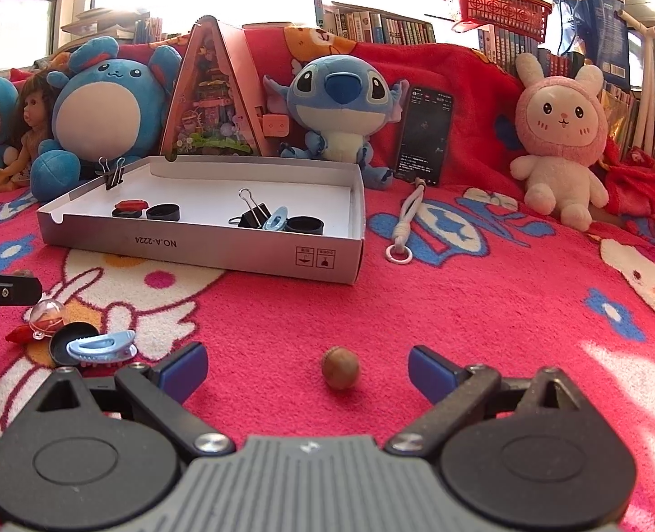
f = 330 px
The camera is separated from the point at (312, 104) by 41.6cm.
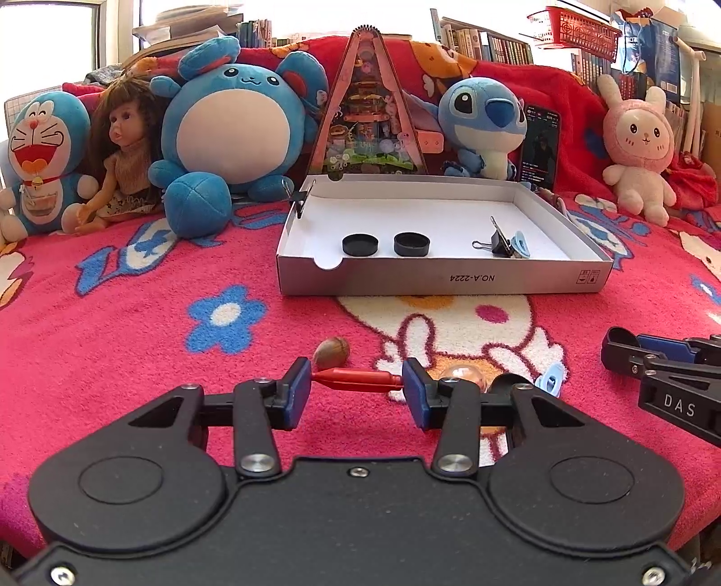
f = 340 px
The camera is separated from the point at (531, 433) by 6.6cm.
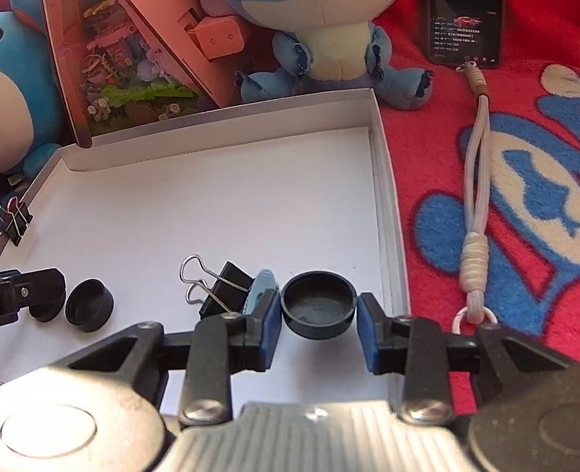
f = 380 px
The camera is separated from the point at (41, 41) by 29.9cm.
